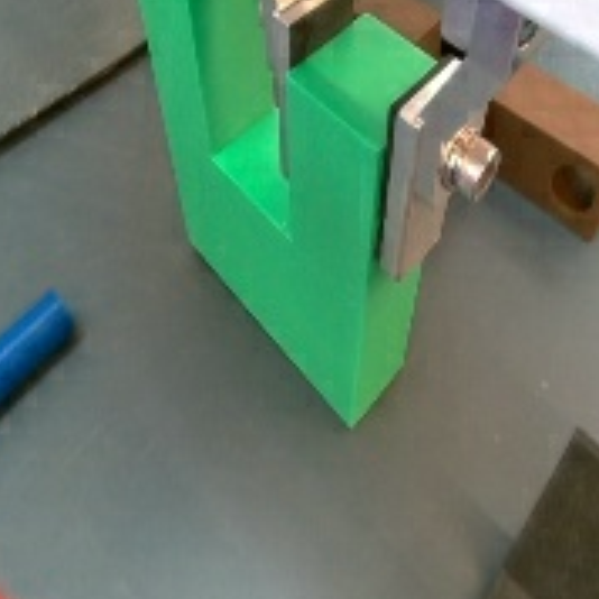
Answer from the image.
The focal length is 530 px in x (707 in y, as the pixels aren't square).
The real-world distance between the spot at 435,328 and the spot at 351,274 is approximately 0.067 m.
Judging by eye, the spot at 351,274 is 0.160 m from the camera.
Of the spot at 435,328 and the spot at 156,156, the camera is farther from the spot at 156,156.
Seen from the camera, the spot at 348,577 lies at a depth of 0.167 m.
